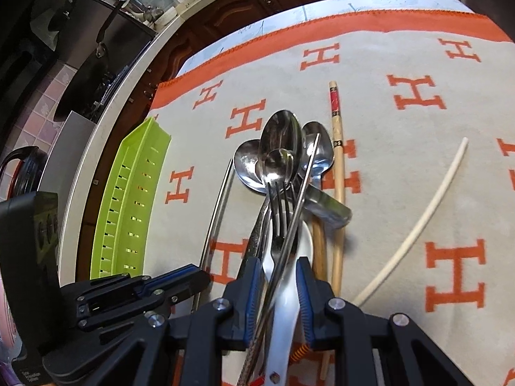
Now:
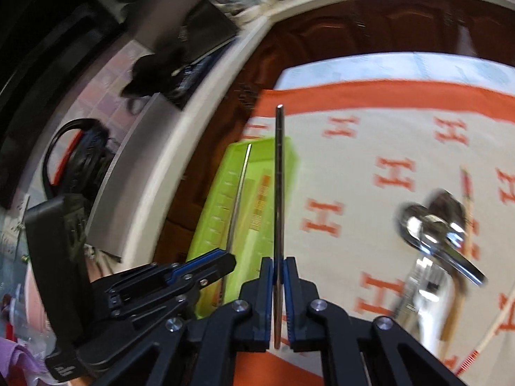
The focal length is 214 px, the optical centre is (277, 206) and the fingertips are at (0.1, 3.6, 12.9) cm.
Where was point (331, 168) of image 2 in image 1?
[191, 135]
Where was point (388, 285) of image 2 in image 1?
[233, 247]
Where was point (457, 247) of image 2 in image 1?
[316, 178]
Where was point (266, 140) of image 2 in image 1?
[140, 127]
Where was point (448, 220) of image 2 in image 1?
[292, 147]
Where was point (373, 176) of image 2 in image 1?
[224, 129]
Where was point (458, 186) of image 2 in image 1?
[320, 105]
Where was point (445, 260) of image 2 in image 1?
[296, 200]
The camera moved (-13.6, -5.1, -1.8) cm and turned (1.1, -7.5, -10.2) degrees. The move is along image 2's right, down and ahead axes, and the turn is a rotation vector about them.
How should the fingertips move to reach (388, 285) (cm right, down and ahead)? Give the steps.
Match in image 1: (233, 247)
Lens distortion: too large to triangulate
Depth ≈ 19.2 cm
Right of the camera ≈ 11.7 cm
Down from the camera ≈ 8.3 cm
From the fingertips = (right, down, depth) - fingertips = (11.7, 8.3, 19.2) - (0.1, 3.6, 12.9) = (11.6, 4.7, 6.3) cm
Is that point where the fingertips would close? no
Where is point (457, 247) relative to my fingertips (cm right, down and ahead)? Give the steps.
Match in image 1: (316, 178)
Lens distortion: too large to triangulate
Depth ≈ 15.8 cm
Right of the camera ≈ 18.4 cm
Down from the camera ≈ 4.1 cm
From the fingertips = (right, down, depth) - fingertips = (18.4, 4.1, 15.8) - (0.1, 3.6, 12.9) = (18.3, 0.5, 2.9) cm
Is that point where the fingertips would close? no
